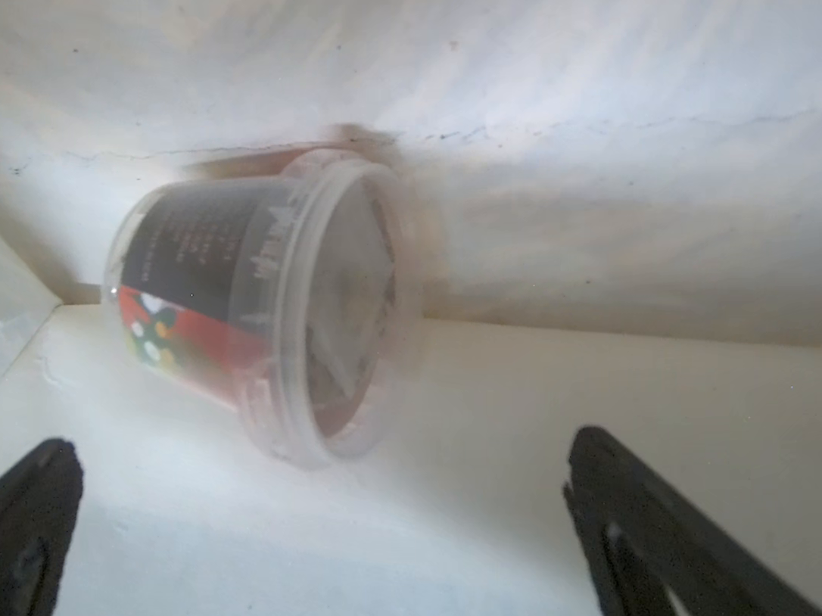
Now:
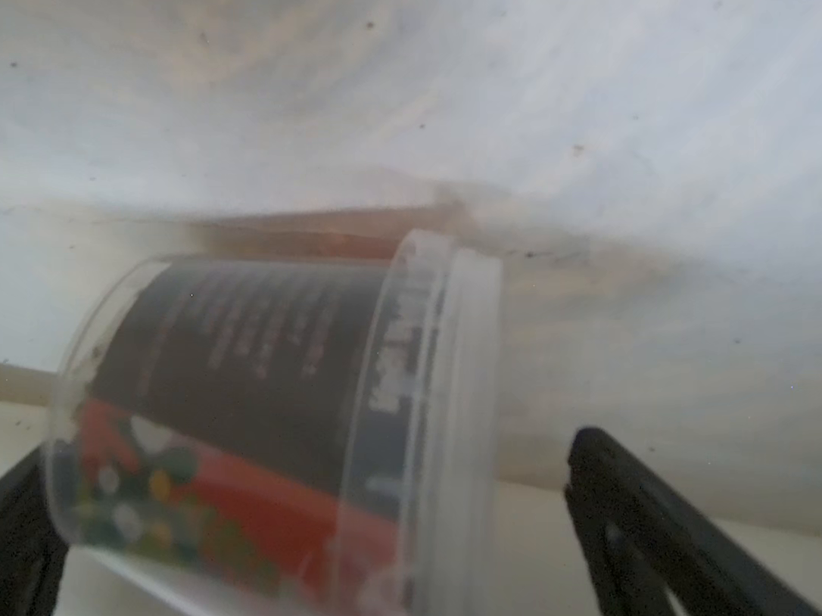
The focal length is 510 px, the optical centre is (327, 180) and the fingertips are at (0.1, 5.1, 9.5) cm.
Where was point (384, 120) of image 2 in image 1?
[312, 48]
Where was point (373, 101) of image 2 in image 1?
[301, 35]
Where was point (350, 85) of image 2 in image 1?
[283, 26]
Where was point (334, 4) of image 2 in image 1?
out of view
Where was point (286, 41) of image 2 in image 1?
[232, 2]
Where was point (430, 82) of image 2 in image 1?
[334, 12]
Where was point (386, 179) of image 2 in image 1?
[326, 93]
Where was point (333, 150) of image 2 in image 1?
[285, 76]
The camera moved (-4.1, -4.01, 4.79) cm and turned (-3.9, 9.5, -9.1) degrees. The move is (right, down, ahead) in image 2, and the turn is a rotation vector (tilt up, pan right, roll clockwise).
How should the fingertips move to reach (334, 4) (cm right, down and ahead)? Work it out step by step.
In image 1: out of view, so can't triangulate
Estimated depth ≈ 8.8 cm
Right of the camera ≈ 0.1 cm
Down from the camera ≈ -2.8 cm
Offset = (right, down, depth) - fingertips = (0.1, -2.8, 8.8) - (0.1, 5.1, 9.5) = (0.0, -7.9, -0.7) cm
Would closing now pinch that exact spot? no
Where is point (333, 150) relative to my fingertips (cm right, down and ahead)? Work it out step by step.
In image 1: (285, 76)
Lens distortion: small
Without the rotation = (285, 76) rotated by (3.9, -9.5, 9.1) degrees = (218, 24)
Shift in y = 24 - 150 = -126 px
Pixels from centre = 24 - 180 = -156 px
Depth = (focal length * move down - pixels from centre * move ahead) / shift = (510 * (-4.01) - (-156) * 4.79) / (-126) = (-2045.1 - (-747.24)) / (-126) = -1297.86 / (-126) = 10.3 cm
Right of the camera = (x - centre x) * depth / focal length = (333 - 327) * 10.3 / 510 = 0.1 cm
Down from the camera = (y - centre y) * depth / focal length = (150 - 180) * 10.3 / 510 = -0.6 cm
Offset = (right, down, depth) - fingertips = (0.1, -0.6, 10.3) - (0.1, 5.1, 9.5) = (0.0, -5.7, 0.8) cm
Would closing now pinch that exact spot? no
